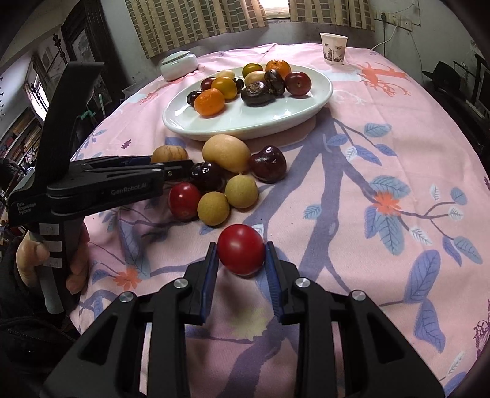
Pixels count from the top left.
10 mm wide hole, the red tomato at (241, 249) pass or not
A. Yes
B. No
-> B.
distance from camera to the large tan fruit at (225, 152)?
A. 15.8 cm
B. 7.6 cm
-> A.
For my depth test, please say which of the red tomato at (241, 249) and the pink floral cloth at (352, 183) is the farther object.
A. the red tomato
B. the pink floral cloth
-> B.
